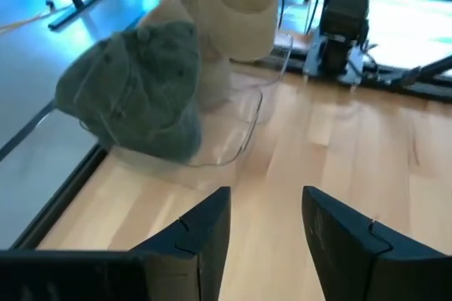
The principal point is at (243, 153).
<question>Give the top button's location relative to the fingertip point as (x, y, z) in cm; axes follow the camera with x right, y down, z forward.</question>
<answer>-14.2, -17.7, 24.4</answer>
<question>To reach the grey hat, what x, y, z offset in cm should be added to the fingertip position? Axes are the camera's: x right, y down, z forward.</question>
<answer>-16.1, -9.9, 23.8</answer>
